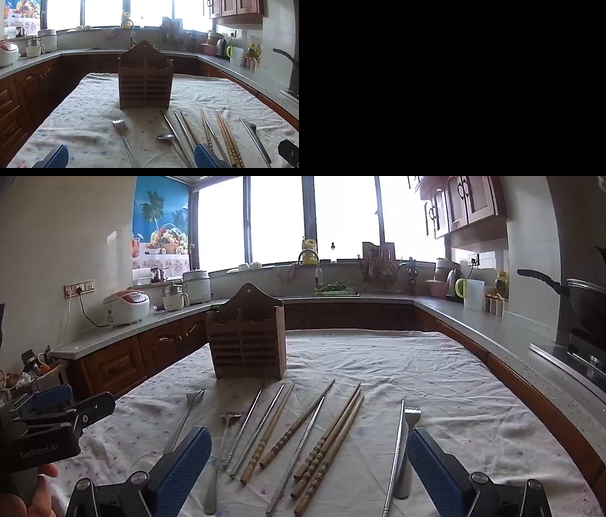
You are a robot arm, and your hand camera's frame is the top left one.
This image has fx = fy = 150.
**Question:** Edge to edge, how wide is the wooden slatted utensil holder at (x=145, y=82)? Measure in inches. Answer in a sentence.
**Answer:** I'd say 5.7 inches.

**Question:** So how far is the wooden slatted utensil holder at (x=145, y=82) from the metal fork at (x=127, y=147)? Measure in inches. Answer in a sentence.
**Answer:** It's about 7.4 inches.

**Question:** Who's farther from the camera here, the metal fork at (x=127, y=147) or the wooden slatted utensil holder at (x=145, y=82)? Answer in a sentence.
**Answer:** The farther one is the wooden slatted utensil holder.

